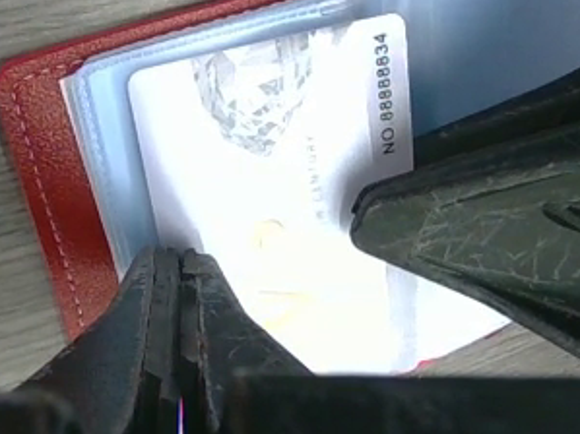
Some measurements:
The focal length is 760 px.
From the viewpoint of this photo, pixel <350, 0> is 15.0 centimetres away.
Between pixel <154, 405> and the whitish credit card at <280, 175>, the one that comes first in depth is pixel <154, 405>.
Along the camera's viewing axis, pixel <284, 247> is 15.9 centimetres out.
The depth at pixel <445, 130> is 15.8 centimetres.
Measured from the camera, pixel <175, 409> is 7.9 centimetres away.
